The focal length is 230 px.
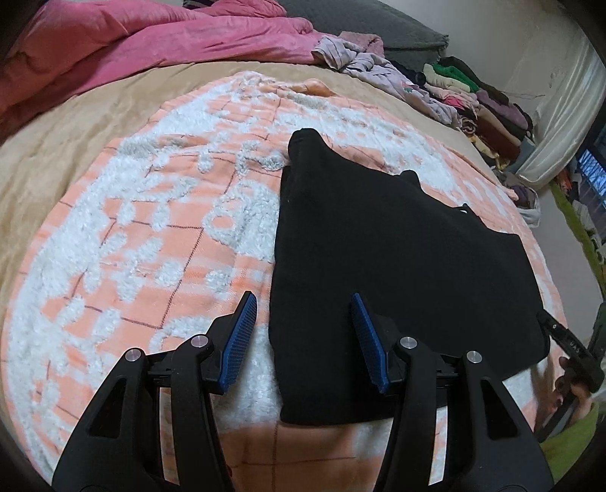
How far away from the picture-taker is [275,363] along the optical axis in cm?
10.6

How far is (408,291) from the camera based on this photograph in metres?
0.156

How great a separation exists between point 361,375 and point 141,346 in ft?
0.413

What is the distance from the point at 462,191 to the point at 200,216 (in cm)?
44.1

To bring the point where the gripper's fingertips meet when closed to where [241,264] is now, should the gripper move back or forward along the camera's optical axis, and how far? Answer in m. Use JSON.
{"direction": "forward", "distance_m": 0.022}

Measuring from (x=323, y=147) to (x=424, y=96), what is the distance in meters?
0.888

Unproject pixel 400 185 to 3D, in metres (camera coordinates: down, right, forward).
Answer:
(-0.059, 0.103, 0.226)

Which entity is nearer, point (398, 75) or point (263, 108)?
point (263, 108)

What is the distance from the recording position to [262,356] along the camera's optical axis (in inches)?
4.86

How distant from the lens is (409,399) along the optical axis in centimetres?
5.0

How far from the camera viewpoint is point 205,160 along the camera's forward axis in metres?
0.189

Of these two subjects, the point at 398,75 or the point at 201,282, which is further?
the point at 398,75

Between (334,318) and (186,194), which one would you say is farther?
(186,194)

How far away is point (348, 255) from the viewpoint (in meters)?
0.154

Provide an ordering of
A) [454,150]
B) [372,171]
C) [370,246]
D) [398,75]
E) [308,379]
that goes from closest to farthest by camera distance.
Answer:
[308,379] < [370,246] < [372,171] < [454,150] < [398,75]

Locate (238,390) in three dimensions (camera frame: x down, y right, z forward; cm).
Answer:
(8.0, -3.5, 10.4)

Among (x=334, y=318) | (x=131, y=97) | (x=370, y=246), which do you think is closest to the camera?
(x=334, y=318)

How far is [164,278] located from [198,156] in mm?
117

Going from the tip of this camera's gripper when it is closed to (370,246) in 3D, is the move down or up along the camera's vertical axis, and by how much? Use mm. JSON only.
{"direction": "up", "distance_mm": 31}

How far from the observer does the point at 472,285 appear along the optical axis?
0.180 metres

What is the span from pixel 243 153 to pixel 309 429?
0.732 feet

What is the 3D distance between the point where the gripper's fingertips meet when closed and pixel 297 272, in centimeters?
1.8

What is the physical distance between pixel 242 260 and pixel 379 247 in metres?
0.098

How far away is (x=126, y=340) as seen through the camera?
0.097 metres

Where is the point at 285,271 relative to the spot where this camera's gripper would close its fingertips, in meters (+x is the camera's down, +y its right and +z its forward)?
(-0.018, -0.010, 0.005)

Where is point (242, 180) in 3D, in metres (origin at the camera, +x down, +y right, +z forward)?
(-0.053, -0.052, 0.194)

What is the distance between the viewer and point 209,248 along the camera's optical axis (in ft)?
0.489
